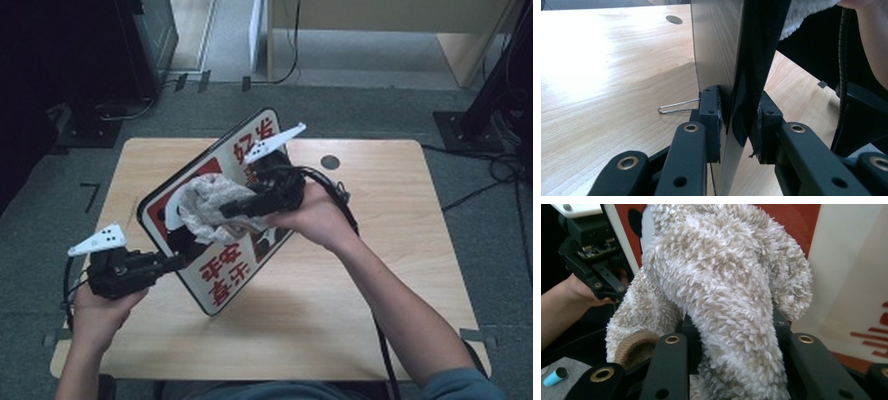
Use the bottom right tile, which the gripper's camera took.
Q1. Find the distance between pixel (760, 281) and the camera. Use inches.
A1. 3.1 inches or so.

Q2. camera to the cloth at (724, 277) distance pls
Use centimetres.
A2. Roughly 7.6 centimetres.

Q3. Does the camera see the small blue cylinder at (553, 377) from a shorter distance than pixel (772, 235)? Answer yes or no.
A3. no

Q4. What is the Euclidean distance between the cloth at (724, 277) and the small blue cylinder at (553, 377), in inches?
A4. Best guess: 58.2 inches.

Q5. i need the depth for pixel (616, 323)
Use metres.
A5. It's roughly 0.109 metres from the lens.

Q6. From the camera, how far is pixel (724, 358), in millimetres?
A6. 68 millimetres from the camera.

